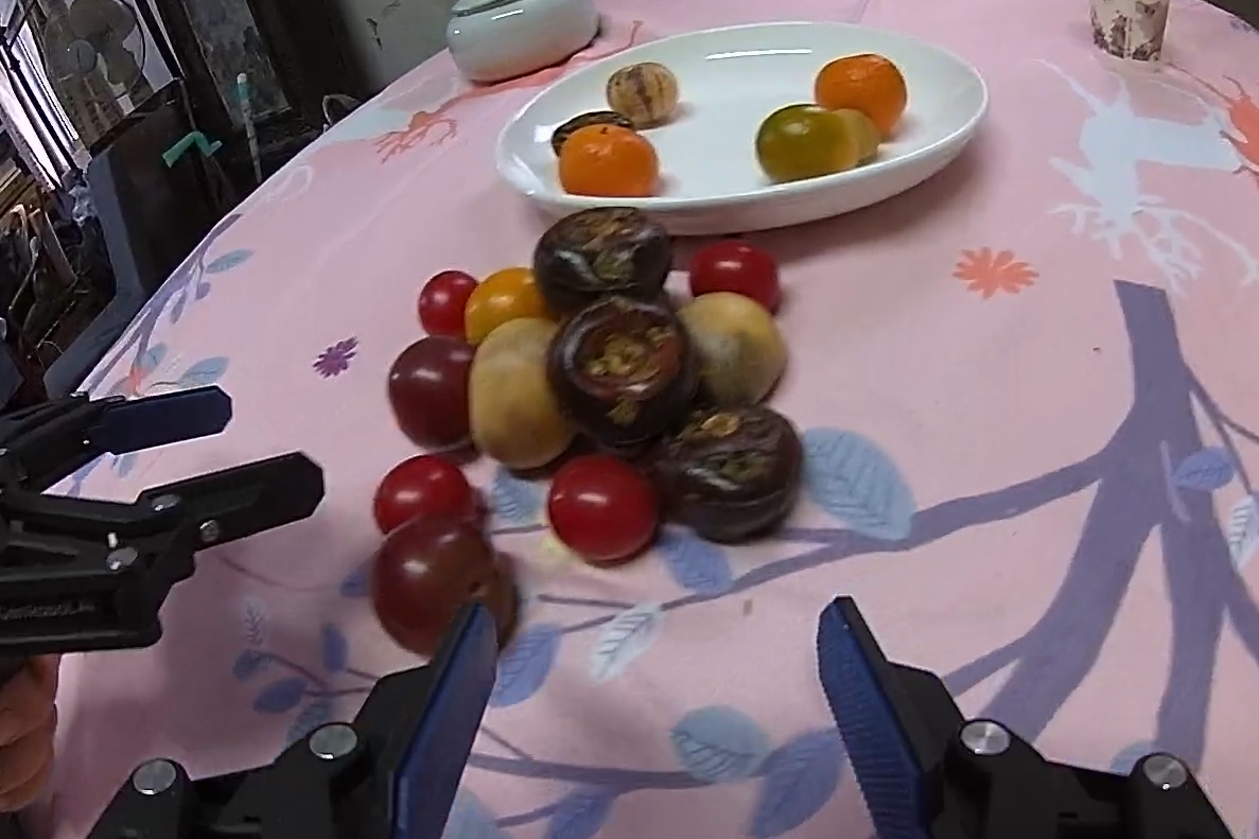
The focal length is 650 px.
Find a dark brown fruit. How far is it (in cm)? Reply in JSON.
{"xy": [731, 469], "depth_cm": 16.5}
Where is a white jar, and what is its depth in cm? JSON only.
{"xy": [524, 19], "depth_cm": 45.5}
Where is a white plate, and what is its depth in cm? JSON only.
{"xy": [736, 76], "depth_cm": 36.4}
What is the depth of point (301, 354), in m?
0.29
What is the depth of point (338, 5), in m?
1.19
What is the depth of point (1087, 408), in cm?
17.4
